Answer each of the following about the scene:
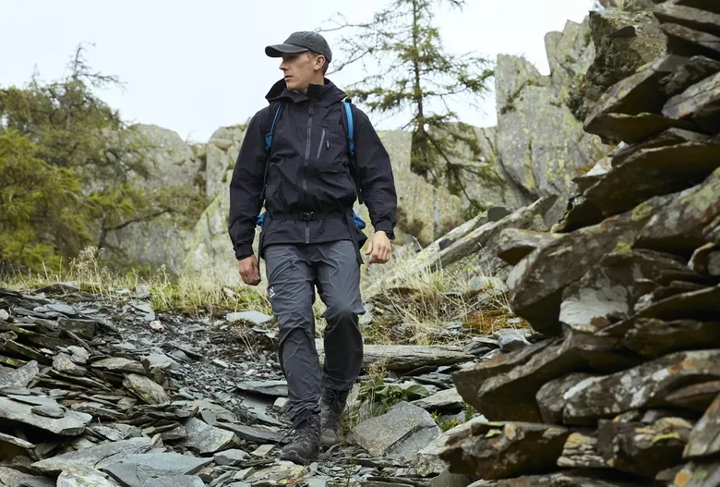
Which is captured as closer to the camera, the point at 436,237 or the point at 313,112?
the point at 313,112

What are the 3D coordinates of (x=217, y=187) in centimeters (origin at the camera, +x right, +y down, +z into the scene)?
(-708, -280, 3784)

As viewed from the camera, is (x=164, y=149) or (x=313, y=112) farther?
(x=164, y=149)

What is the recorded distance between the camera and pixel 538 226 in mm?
10469

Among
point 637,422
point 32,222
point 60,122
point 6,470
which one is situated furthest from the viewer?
point 60,122

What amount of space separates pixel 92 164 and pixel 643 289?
96.7 ft

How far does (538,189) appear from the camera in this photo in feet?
83.4

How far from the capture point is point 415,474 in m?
4.55

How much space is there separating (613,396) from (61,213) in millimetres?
22604

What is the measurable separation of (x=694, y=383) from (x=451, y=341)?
5763 mm

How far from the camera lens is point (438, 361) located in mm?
7074

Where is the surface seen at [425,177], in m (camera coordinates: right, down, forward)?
(2.21, -2.23, 25.88)

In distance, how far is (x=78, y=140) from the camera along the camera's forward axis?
92.2ft

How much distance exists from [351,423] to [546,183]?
817 inches

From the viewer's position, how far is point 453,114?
23.9 meters

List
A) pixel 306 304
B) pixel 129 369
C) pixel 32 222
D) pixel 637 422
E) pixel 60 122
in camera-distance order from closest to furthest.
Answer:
pixel 637 422 < pixel 306 304 < pixel 129 369 < pixel 32 222 < pixel 60 122

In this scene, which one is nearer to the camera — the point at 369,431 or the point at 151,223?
the point at 369,431

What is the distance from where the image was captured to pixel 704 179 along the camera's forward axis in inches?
104

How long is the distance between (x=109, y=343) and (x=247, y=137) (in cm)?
298

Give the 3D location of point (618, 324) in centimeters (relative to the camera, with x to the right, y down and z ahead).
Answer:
(89, 28, 264)

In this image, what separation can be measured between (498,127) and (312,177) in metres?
23.0

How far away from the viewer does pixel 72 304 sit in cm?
963

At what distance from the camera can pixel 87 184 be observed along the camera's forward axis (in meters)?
30.0
